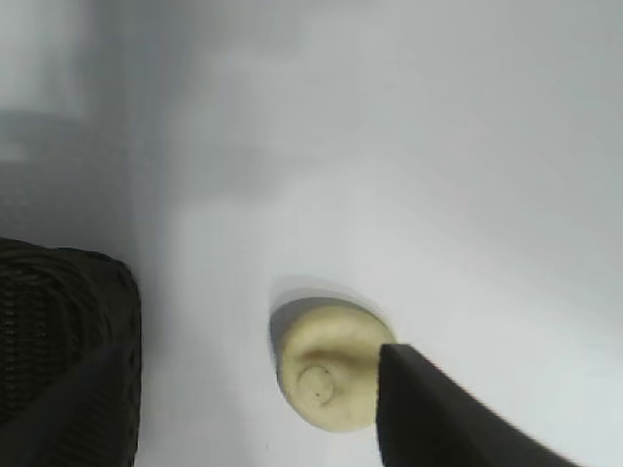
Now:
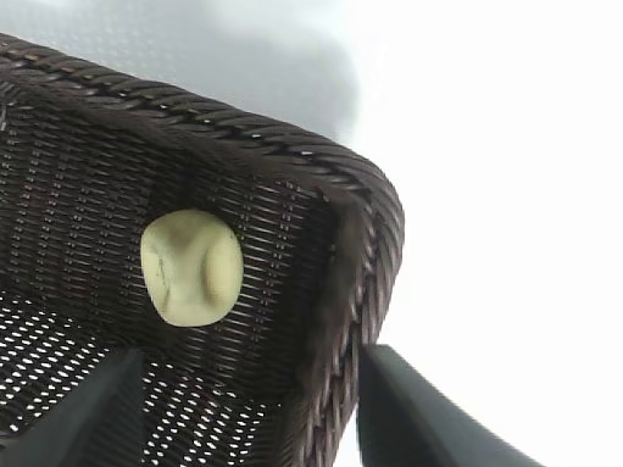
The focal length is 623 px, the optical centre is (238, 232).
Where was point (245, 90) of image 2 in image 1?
[0, 182]
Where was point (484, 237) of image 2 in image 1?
[232, 268]
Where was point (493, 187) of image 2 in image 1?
[227, 222]
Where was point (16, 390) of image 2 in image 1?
out of view
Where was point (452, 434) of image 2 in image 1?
on the gripper
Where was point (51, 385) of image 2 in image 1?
out of view
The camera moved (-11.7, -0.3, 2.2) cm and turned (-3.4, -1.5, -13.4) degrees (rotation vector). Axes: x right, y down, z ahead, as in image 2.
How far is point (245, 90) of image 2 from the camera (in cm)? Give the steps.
Same point in image 1: (0, 182)
Lens distortion: small
Without the rotation = (0, 182) rotated by (3.4, 1.5, 13.4) degrees = (39, 93)
Parallax in x = 39 - 245 = -206 px
Pixels from centre = 39 - 238 = -199 px
Depth = (focal length * move right - pixels from centre * move ahead) / parallax = (623 * (-11.7) - (-199) * 2.2) / (-206) = (-7289.1 - (-437.8)) / (-206) = -6851.3 / (-206) = 33.3 cm
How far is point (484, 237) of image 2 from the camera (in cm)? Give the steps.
Same point in image 1: (232, 268)
Lens distortion: small
Without the rotation = (232, 268) rotated by (3.4, 1.5, 13.4) degrees = (244, 231)
Parallax in x = 244 - 484 = -240 px
Pixels from centre = 244 - 238 = 6 px
Depth = (focal length * move right - pixels from centre * move ahead) / parallax = (623 * (-11.7) - 6 * 2.2) / (-240) = (-7289.1 - 13.2) / (-240) = -7302.3 / (-240) = 30.4 cm
